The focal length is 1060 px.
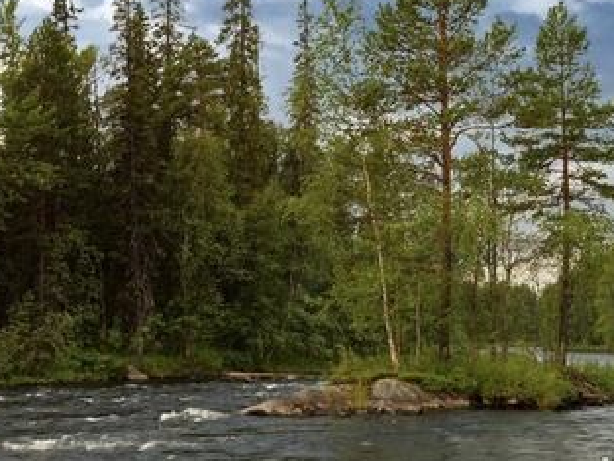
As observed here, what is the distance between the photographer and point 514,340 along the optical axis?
33.8 meters

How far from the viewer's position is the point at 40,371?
42855 millimetres

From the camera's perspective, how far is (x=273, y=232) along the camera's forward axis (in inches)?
2177

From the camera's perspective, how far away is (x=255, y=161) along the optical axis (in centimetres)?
5906

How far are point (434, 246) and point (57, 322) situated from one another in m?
18.0

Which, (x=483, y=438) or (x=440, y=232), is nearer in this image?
(x=483, y=438)

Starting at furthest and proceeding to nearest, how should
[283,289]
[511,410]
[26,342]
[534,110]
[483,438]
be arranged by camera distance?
[283,289] > [26,342] > [534,110] > [511,410] > [483,438]

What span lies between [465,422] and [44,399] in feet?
45.1

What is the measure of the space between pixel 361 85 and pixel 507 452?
652 inches

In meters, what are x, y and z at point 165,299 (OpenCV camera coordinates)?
(-6.93, 3.37, 52.26)

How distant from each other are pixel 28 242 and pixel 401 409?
2437cm

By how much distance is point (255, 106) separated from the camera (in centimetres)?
6009

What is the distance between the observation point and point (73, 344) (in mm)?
45470

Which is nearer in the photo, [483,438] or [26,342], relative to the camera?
[483,438]

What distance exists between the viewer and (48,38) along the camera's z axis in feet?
160

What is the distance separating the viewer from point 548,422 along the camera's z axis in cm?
2591

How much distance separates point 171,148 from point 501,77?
2080cm

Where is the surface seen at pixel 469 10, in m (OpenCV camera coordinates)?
(5.33, -7.20, 34.77)

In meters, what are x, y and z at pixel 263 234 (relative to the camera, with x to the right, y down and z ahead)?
(-2.24, 0.20, 55.28)

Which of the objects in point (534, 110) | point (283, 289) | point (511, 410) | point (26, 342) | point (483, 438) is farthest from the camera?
point (283, 289)

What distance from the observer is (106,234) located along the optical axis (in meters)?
50.8

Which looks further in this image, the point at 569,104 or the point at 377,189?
the point at 569,104

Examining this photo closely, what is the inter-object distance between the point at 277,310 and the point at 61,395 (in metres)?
21.0
